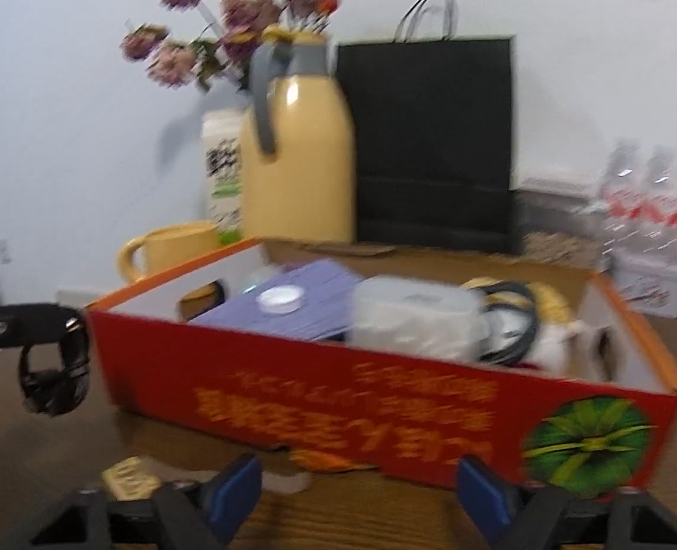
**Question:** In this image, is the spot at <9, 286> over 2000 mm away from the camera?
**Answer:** No

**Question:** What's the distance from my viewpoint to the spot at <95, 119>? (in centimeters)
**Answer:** 93.9 cm

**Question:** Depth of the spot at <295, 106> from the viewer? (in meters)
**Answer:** 0.469 m

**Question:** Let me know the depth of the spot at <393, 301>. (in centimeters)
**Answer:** 20.7 cm

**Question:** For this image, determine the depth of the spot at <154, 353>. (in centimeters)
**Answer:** 22.9 cm

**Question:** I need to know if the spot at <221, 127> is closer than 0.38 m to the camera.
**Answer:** No

